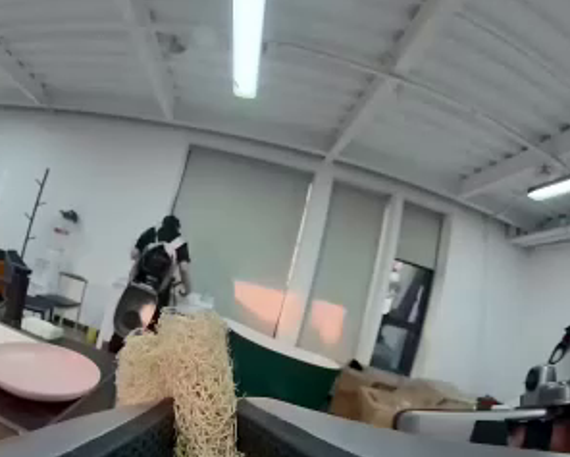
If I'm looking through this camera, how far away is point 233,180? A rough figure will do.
355 cm
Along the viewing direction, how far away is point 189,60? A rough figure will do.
247 cm
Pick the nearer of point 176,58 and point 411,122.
point 176,58
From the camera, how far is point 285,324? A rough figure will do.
325 cm
